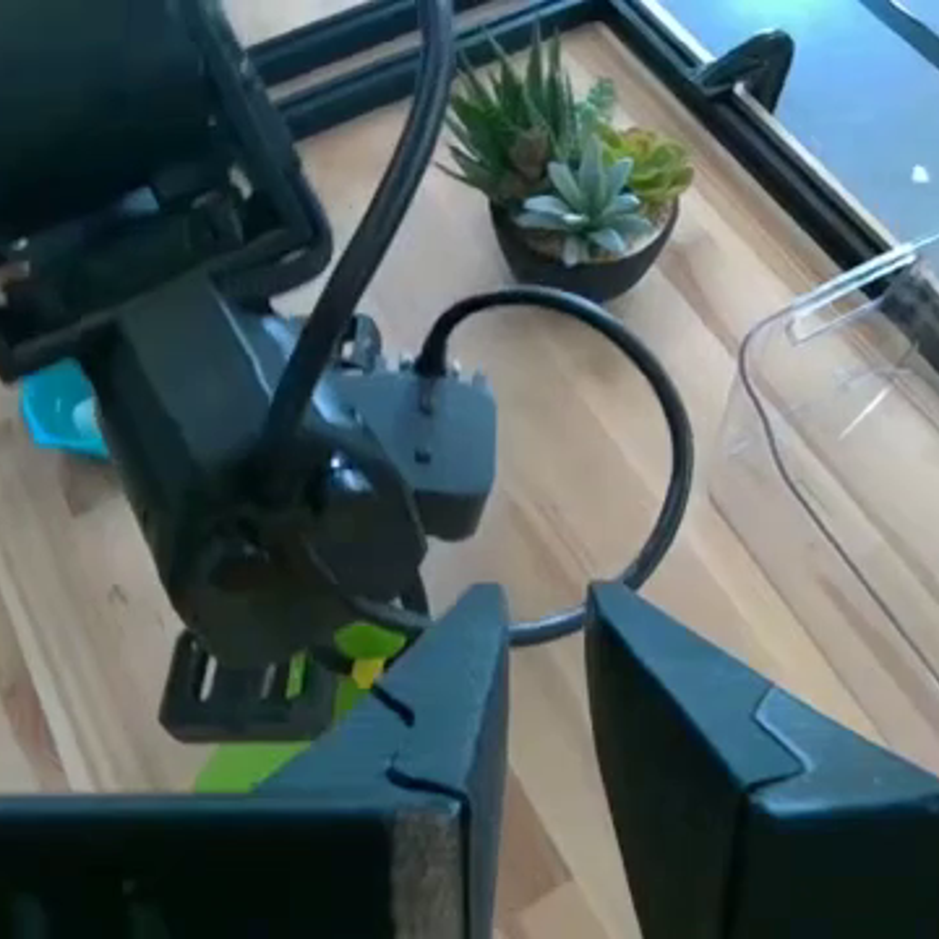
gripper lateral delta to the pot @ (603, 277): 0.06 meters to the right.
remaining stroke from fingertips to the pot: 0.37 meters.
